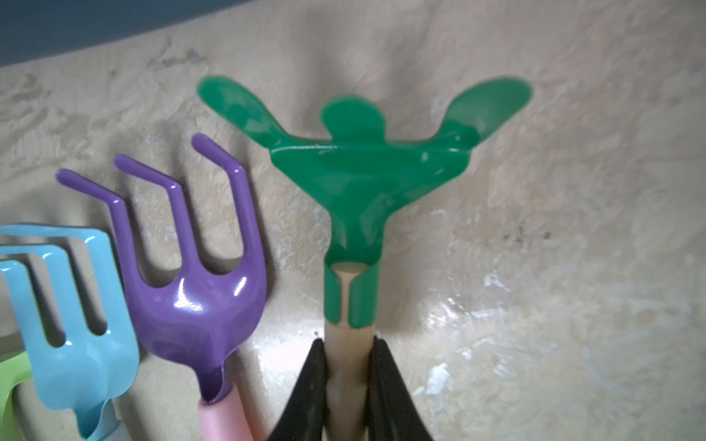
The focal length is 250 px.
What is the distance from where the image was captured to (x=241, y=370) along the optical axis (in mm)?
131

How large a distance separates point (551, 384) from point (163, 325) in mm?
189

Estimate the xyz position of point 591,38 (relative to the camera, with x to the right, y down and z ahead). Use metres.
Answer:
(0.097, -0.067, 0.098)

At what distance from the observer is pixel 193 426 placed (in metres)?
0.138

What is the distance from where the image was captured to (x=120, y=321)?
12.8 centimetres

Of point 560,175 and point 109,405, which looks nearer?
point 560,175

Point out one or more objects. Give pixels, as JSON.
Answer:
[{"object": "hand rake", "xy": [362, 171]}]

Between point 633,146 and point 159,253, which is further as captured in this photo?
point 159,253

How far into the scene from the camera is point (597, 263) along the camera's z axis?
0.109 metres

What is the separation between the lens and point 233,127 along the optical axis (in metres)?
0.115

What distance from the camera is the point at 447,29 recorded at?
102 millimetres

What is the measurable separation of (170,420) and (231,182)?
13.2cm

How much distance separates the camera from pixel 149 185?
0.122 m

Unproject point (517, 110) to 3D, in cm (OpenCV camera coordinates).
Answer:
(7.1, -4.3, 10.4)

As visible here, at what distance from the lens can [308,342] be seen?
0.410 ft

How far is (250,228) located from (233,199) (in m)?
0.015

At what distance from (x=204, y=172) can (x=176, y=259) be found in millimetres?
45
